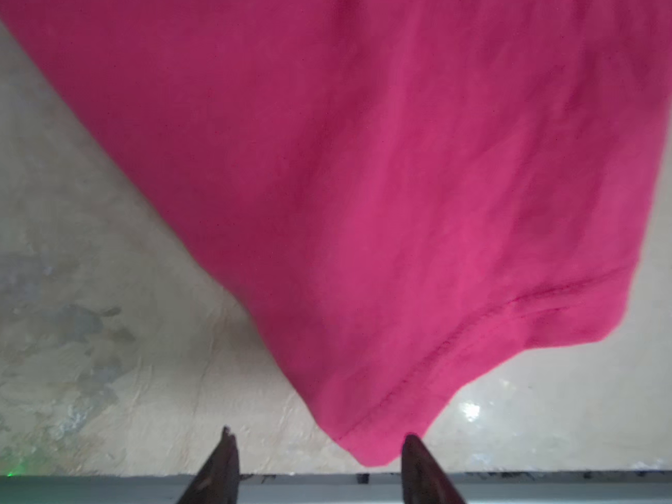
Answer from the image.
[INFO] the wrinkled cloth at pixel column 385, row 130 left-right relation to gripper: Right.
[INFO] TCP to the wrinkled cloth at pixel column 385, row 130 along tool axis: 4.7 cm.
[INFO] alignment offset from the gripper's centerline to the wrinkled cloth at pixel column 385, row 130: Right 2.1 cm, up 7.2 cm.
